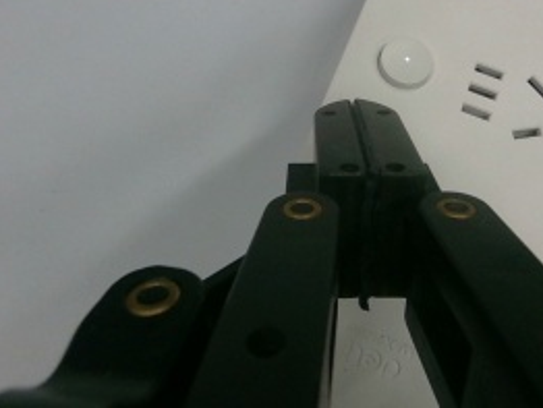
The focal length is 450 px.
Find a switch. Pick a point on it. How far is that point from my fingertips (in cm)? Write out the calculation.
Where the fingertips would meet: at (359, 167), depth ≈ 11.2 cm
Switch: at (405, 63), depth ≈ 12.6 cm
Forward = object depth − fingertip depth = 12.6 − 11.2 = 1.4 cm
Right of the fingertips ≈ 1.4 cm
Down from the fingertips ≈ -2.9 cm
Distance = √(forward² + right² + down²) = √(1.4² + 1.4² + (-2.9)²) = 3.5 cm
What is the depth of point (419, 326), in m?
0.079
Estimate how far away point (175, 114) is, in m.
0.153
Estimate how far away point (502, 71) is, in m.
0.127
